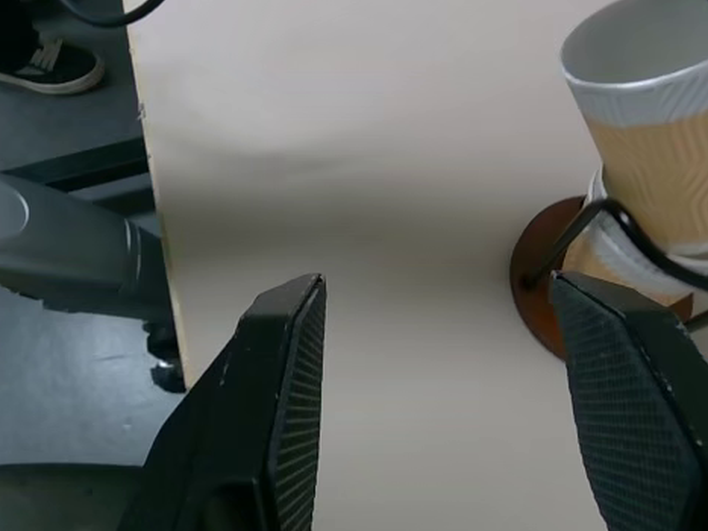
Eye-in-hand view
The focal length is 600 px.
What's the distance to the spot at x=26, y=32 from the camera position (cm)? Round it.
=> roughly 118 cm
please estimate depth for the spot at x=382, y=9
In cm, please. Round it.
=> roughly 41 cm
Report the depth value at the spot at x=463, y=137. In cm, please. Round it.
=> roughly 38 cm
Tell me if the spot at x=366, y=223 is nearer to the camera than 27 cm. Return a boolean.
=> false
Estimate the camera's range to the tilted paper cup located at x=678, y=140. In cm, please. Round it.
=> roughly 20 cm
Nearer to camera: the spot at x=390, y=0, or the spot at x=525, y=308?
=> the spot at x=525, y=308
